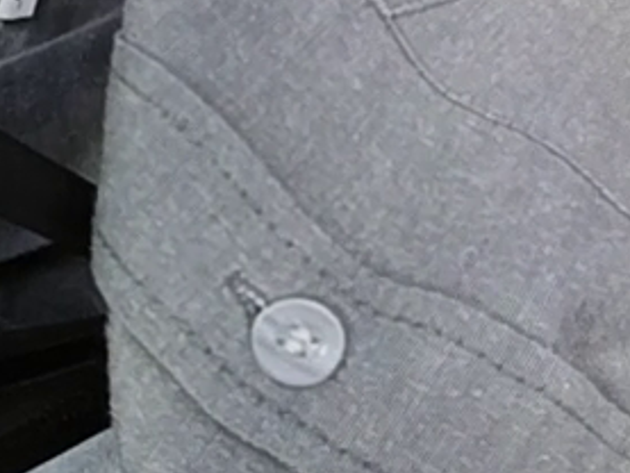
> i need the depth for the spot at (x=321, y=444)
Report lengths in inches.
4.7 in
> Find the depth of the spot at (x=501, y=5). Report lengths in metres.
0.151 m
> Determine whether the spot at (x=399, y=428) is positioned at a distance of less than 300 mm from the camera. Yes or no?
Yes
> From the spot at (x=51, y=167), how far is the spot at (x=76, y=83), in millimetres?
78 mm
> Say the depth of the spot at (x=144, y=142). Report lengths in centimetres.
12.7 cm
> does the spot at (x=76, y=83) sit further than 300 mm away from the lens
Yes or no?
No
